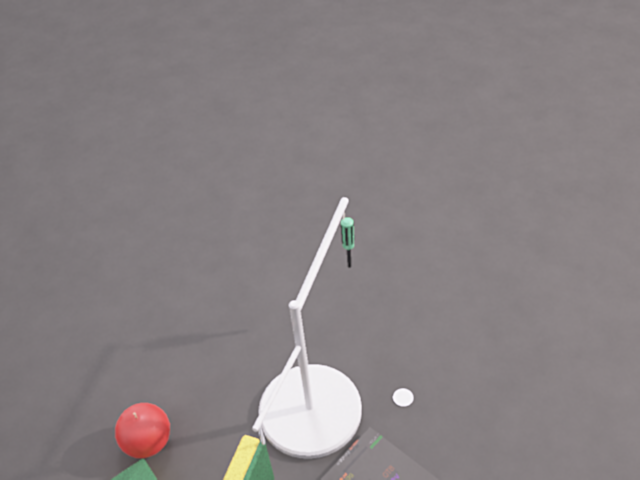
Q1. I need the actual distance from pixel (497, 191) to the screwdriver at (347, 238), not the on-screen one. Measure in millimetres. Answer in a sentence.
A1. The screwdriver at (347, 238) lies at a distance from pixel (497, 191) of about 386 millimeters.

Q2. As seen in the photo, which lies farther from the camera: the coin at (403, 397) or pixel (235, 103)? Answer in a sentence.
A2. Ranking the coin at (403, 397) and pixel (235, 103) by depth, the farther comes out as pixel (235, 103).

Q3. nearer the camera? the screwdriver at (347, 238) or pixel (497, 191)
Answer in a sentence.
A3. Between the screwdriver at (347, 238) and pixel (497, 191), the lens is nearest to the screwdriver at (347, 238).

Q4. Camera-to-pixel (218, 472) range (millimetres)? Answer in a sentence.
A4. The depth of pixel (218, 472) is 875 millimeters.

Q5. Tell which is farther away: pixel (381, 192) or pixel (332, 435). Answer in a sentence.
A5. Between pixel (332, 435) and pixel (381, 192), the one that lies farther from the camera is pixel (381, 192).

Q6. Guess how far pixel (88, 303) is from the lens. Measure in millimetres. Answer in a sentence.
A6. The range from the camera to pixel (88, 303) is 1074 millimeters.

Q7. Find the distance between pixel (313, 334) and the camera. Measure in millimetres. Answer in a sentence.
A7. From the lens, pixel (313, 334) is about 1007 millimeters away.

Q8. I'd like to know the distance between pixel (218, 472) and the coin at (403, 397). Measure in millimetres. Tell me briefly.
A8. Straight-line distance, pixel (218, 472) to the coin at (403, 397): 248 millimeters.

